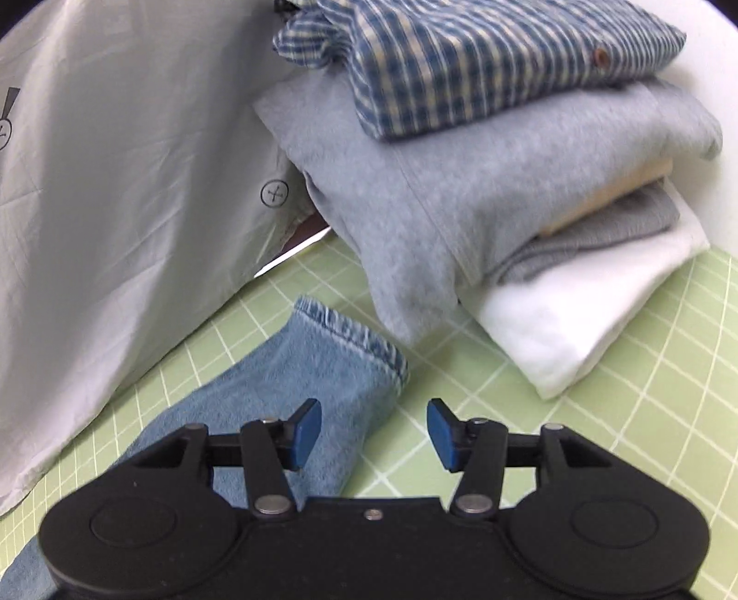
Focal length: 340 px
1. Pick the nearer of the spot at pixel (411, 328) and the spot at pixel (111, 214).
spot at pixel (411, 328)
2. So which is further, the spot at pixel (329, 43) or the spot at pixel (174, 389)?
spot at pixel (174, 389)
3. Which is closest to the camera between the spot at pixel (508, 409) and the spot at pixel (335, 508)?
spot at pixel (335, 508)
4. Depth reading at the spot at pixel (518, 51) (cm)?
10.6
